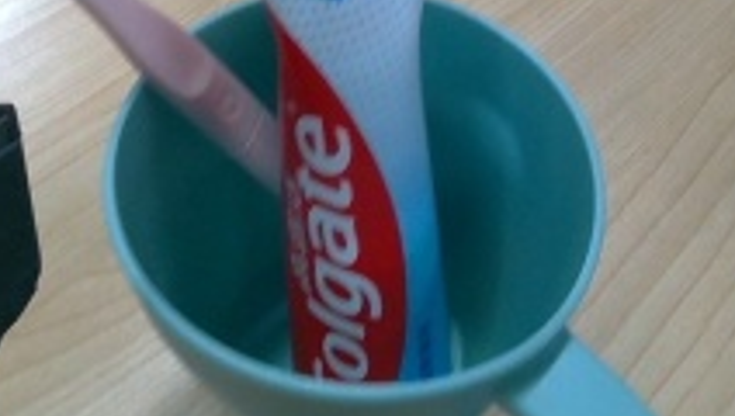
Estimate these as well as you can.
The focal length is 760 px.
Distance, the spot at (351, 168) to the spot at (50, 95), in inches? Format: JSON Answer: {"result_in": 6.9}
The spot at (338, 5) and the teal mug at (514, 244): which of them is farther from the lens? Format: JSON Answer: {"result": "teal mug at (514, 244)"}
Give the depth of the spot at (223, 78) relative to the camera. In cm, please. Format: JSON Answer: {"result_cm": 14.4}
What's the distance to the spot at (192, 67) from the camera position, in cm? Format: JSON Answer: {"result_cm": 13.6}
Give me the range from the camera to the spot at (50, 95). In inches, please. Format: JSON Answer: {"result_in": 10.3}
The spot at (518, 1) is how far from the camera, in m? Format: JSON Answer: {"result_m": 0.299}
